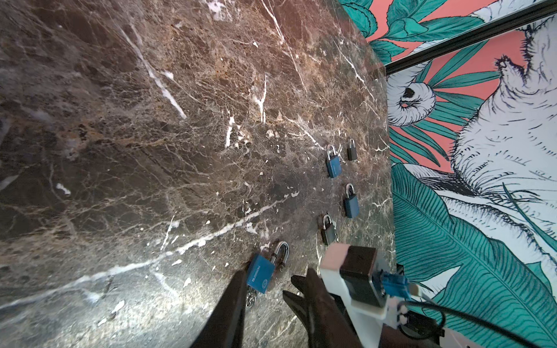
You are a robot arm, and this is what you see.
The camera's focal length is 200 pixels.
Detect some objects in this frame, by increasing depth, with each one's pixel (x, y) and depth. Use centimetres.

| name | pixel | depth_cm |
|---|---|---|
| blue padlock | [260, 270] | 24.4 |
| blue padlock | [334, 169] | 39.5 |
| blue padlock | [351, 205] | 43.6 |
| black padlock | [352, 151] | 46.8 |

